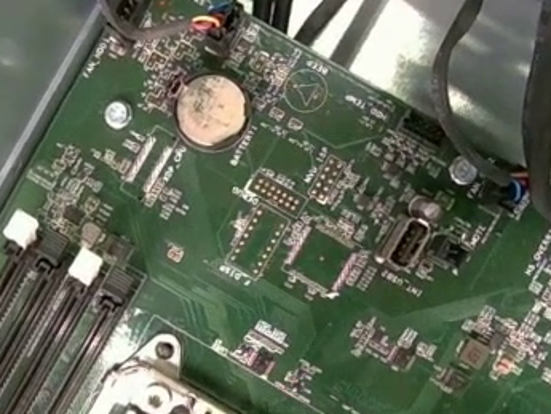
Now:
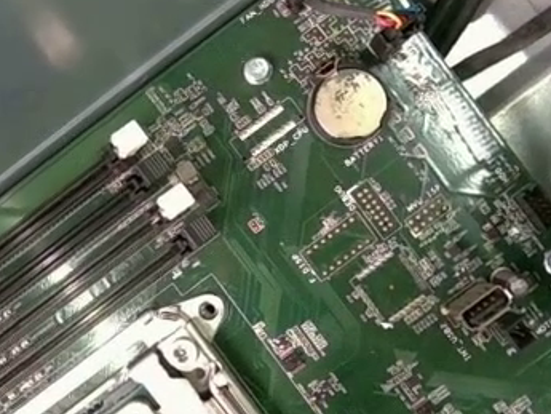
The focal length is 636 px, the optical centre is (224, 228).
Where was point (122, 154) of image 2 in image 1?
[21, 244]
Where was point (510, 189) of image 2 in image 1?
[392, 123]
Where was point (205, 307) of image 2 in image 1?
[161, 348]
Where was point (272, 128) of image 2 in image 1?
[153, 160]
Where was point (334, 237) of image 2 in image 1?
[250, 235]
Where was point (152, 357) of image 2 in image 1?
out of view
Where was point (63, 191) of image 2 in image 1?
out of view
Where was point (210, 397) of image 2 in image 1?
out of view
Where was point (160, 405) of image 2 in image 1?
out of view
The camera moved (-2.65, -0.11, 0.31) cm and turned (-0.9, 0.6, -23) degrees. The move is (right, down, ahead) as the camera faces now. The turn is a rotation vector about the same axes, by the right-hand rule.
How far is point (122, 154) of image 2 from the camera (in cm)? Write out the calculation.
Match in image 1: (21, 244)
Lens distortion: small
Without the rotation = (21, 244) rotated by (0.9, -0.6, 23) degrees = (26, 152)
Parallax in x = 26 - 122 = -96 px
Pixels from centre = 26 - 224 = -198 px
Depth = (focal length · move right - pixels from centre · move ahead) / parallax = (636 · (-2.65) - (-198) · 0.31) / (-96) = (-1685.4 - (-61.38)) / (-96) = -1624.02 / (-96) = 16.9 cm
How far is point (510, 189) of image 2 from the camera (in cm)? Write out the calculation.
Match in image 1: (392, 123)
Lens distortion: small
Without the rotation = (392, 123) rotated by (0.9, -0.6, 23) degrees = (415, 186)
Parallax in x = 415 - 510 = -95 px
Pixels from centre = 415 - 224 = 191 px
Depth = (focal length · move right - pixels from centre · move ahead) / parallax = (636 · (-2.65) - 191 · 0.31) / (-95) = (-1685.4 - 59.21) / (-95) = -1744.61 / (-95) = 18.4 cm
